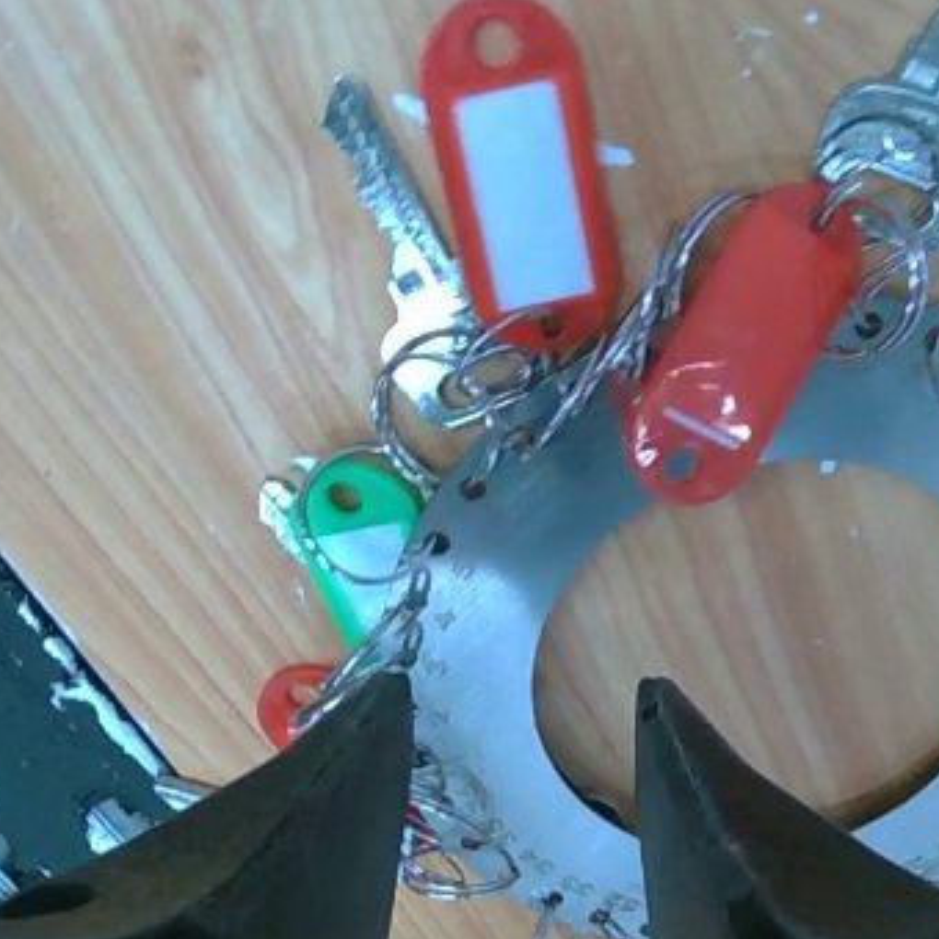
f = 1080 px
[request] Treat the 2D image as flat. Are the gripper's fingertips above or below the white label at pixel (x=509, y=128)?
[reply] In the 2D image, the gripper's fingertips are below the white label at pixel (x=509, y=128).
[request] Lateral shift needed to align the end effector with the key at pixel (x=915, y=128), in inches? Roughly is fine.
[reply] I'd say 2 in to the right.
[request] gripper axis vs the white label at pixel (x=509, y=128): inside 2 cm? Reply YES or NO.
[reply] NO
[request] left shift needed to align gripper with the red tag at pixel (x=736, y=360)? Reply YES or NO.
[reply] NO
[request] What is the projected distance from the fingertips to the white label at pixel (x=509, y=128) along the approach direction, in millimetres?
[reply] That'd be 60 mm.
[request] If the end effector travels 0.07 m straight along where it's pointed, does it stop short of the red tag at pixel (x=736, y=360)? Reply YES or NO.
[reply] NO
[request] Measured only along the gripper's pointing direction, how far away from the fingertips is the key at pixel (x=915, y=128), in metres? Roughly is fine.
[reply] Something like 0.06 m.
